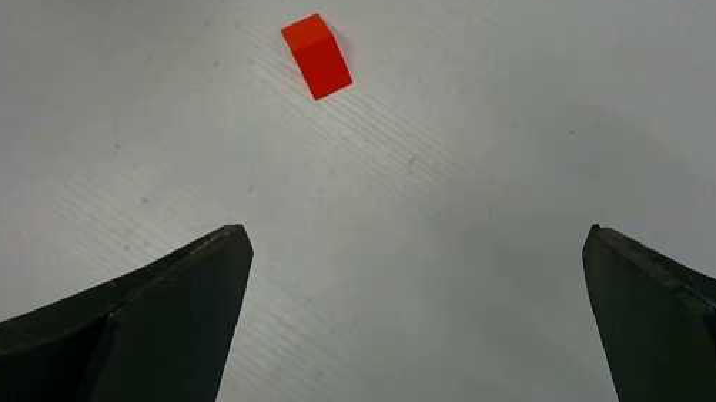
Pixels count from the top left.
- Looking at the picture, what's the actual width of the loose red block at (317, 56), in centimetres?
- Looks like 2.5 centimetres.
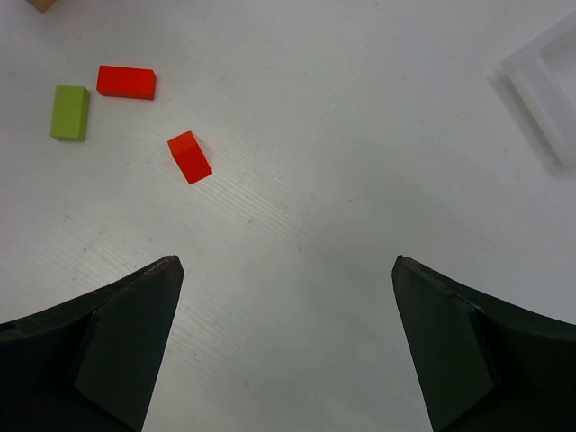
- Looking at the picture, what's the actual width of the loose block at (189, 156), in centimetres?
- Looks like 2.6 centimetres.
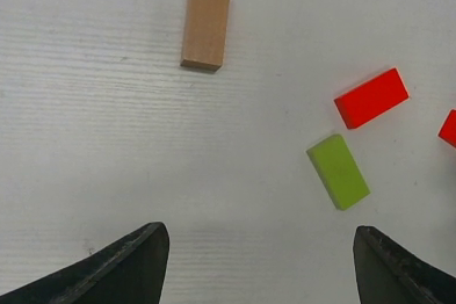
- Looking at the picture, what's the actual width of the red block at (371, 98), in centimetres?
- Looks like 2.5 centimetres.
